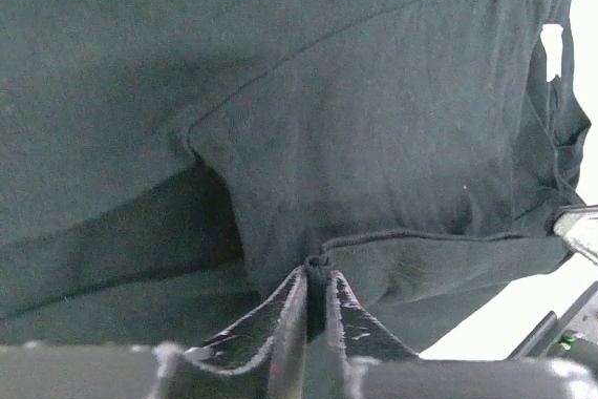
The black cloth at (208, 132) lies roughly 6.5 centimeters from the fingertips.
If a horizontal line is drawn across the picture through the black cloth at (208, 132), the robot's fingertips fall below it.
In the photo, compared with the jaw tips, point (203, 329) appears lower.
